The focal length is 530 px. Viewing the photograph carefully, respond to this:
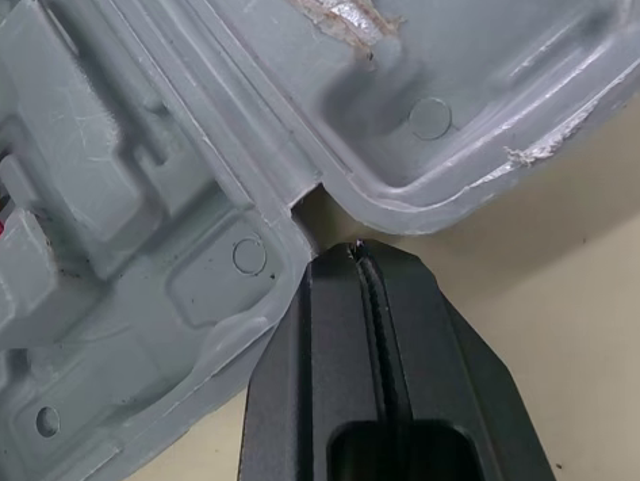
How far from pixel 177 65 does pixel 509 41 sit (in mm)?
64

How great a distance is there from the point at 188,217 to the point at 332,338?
0.056 meters

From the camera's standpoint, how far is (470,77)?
95 mm

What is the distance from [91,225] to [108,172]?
12 mm

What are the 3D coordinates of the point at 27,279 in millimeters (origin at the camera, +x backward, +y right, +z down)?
(-119, -67, 9)

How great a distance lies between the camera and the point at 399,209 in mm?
89

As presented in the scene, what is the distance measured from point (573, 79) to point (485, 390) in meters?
0.051

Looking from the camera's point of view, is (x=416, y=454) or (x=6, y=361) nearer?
(x=416, y=454)

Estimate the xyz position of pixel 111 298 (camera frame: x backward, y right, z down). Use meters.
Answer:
(-0.122, -0.048, 0.013)

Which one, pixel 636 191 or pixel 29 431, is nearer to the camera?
pixel 636 191

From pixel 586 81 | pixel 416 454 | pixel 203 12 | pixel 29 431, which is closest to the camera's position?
pixel 416 454

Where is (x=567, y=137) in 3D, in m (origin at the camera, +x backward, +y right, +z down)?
(-0.080, 0.037, -0.016)

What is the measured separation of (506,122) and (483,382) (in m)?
0.043

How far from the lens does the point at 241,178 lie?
0.098 meters

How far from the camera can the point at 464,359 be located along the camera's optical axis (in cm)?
6.8

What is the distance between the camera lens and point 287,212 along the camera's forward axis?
0.095 meters

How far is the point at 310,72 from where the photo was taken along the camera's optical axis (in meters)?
0.099

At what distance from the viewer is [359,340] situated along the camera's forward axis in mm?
69

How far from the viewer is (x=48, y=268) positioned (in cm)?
11.8

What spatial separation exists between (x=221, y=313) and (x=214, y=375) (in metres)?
0.017

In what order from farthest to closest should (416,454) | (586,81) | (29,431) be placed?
(29,431) → (586,81) → (416,454)

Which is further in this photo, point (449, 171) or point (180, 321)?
point (180, 321)

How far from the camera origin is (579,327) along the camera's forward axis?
3.91 inches
